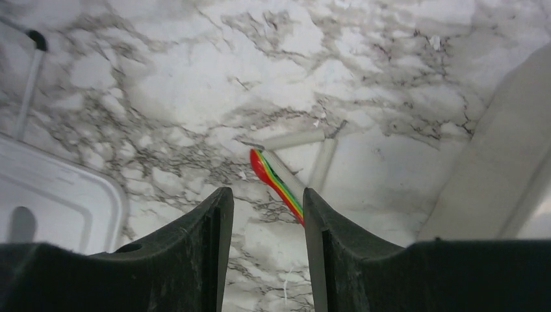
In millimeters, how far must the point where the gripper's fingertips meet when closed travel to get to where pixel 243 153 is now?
130

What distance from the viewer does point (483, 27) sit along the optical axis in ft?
0.739

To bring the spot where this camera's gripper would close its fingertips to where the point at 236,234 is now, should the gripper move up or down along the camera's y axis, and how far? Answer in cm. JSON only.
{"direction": "down", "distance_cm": 5.8}

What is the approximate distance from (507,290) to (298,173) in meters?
0.234

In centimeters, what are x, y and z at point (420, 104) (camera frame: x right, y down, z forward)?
(12.2, -4.5, 23.9)

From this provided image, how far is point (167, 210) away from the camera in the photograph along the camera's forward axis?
0.970 ft

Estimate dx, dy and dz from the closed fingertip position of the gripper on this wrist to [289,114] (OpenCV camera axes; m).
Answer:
(0.017, -0.059, 0.113)

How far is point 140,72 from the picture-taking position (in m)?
0.291

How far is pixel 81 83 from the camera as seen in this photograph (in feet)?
1.005

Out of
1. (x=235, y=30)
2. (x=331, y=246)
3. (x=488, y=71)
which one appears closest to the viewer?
(x=331, y=246)

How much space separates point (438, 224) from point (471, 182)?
0.146ft

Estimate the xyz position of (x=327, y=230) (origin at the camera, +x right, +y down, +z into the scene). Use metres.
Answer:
(0.016, 0.023, 0.087)

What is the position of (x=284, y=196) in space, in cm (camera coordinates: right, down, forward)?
(0.7, 3.6, 26.4)

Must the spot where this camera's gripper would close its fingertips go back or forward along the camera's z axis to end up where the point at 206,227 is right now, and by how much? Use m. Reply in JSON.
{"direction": "back", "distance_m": 0.054}

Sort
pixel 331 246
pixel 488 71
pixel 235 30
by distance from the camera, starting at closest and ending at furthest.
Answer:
pixel 331 246 → pixel 488 71 → pixel 235 30

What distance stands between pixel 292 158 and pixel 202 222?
0.175m

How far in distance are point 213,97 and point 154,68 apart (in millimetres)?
72

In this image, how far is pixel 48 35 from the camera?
1.019 ft

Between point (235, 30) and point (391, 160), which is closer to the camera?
point (391, 160)

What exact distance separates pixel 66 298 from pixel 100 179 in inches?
11.93

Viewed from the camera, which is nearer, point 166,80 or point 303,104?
point 303,104

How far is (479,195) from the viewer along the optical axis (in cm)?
23.2

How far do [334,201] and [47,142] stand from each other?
1.078 feet

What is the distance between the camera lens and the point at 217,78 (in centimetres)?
27.4

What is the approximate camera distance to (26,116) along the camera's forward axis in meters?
0.324

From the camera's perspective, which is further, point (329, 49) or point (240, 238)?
point (240, 238)

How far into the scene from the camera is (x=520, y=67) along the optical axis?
0.222 metres
